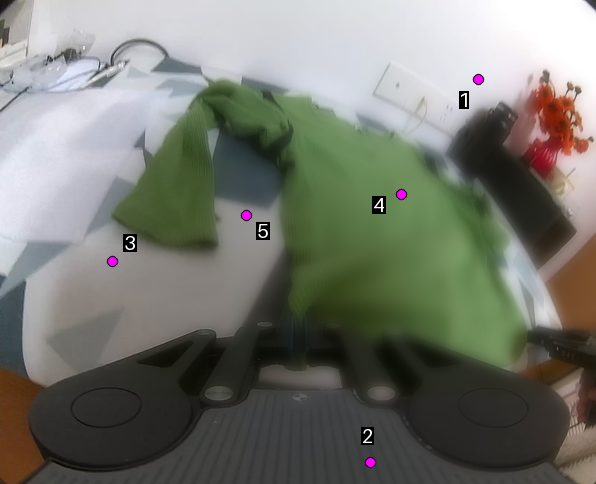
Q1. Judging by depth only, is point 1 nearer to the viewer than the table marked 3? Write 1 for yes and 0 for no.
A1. 0

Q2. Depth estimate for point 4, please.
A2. The camera is 35.1 centimeters from point 4.

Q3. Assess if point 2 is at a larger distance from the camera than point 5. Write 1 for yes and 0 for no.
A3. 0

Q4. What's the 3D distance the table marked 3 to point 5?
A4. Approximately 11.9 centimeters.

